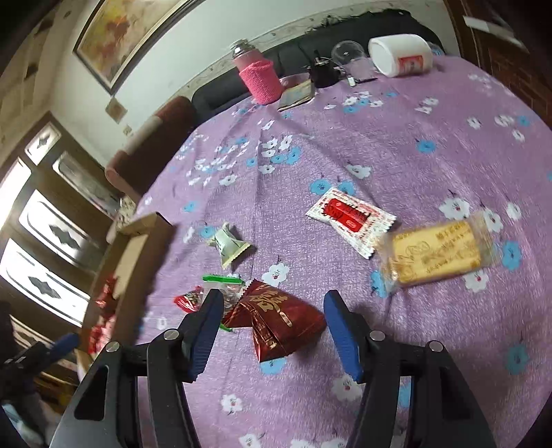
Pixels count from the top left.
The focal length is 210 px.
**Question:** Camera distance of pixel 139,81, in centimeters? Round it. Write numbers in words.
**Answer:** one hundred thirty-two centimetres

**Question:** Order pixel 335,383 and pixel 240,364 by distance to the camera: which is closest?
**Answer:** pixel 335,383

**Question:** Of pixel 350,89 and pixel 403,322, which lies nearer to the camera?
**Answer:** pixel 403,322

